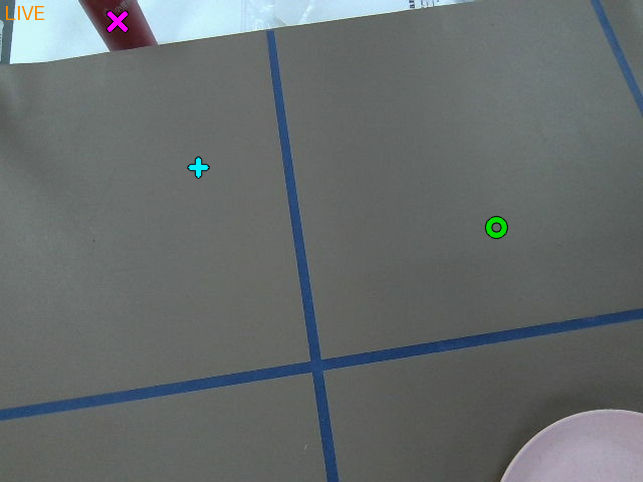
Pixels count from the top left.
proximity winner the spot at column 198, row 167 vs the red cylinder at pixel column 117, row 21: the spot at column 198, row 167
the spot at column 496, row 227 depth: 478 mm
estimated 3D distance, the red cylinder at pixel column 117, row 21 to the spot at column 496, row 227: 519 mm
